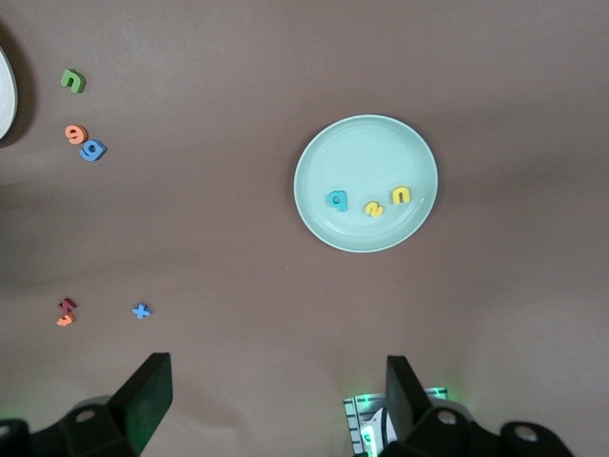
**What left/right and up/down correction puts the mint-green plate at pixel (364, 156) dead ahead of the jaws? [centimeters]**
Right by 9.5 cm, up by 12.1 cm.

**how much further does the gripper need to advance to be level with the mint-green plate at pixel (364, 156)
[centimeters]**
Approximately 36.4 cm.

